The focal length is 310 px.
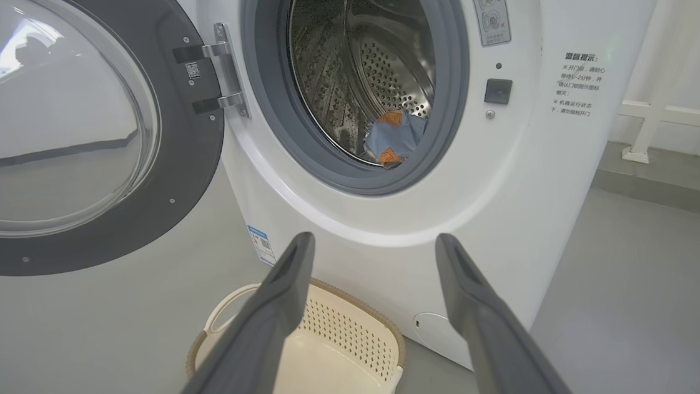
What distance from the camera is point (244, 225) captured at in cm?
88.3

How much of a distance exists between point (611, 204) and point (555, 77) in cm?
78.6

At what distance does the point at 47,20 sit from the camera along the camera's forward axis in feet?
1.035

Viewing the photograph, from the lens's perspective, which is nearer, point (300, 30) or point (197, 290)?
point (300, 30)

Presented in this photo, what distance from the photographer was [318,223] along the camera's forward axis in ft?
1.684

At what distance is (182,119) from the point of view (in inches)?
17.62

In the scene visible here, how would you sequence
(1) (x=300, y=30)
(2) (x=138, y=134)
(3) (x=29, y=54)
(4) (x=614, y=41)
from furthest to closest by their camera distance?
(1) (x=300, y=30), (2) (x=138, y=134), (3) (x=29, y=54), (4) (x=614, y=41)

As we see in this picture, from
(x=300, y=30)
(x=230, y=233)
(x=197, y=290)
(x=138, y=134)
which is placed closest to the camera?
(x=138, y=134)

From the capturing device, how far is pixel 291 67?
494 millimetres

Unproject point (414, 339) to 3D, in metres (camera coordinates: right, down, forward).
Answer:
(0.111, 0.247, 0.519)

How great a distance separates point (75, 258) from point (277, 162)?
0.322 m

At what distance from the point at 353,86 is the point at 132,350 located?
2.274 feet

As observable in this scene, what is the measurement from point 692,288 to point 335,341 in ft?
2.397

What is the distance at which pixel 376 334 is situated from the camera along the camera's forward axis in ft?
1.498

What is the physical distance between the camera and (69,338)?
62.8 centimetres

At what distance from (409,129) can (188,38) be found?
34.3 centimetres

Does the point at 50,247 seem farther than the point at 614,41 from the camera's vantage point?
Yes

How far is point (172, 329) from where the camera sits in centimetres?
62.0

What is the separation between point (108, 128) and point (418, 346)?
1.882 ft

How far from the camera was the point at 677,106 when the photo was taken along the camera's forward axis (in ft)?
2.421

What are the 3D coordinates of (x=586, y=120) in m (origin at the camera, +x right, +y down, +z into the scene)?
(0.187, -0.061, 0.226)

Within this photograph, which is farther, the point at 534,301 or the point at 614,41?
the point at 534,301

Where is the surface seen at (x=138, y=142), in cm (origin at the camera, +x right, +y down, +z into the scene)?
(-29.1, -7.6, 42.3)
